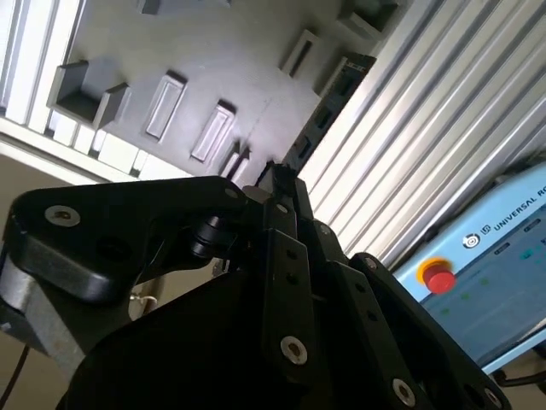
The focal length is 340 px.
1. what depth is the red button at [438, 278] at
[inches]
13.3 in
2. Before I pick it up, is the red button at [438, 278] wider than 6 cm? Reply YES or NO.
NO
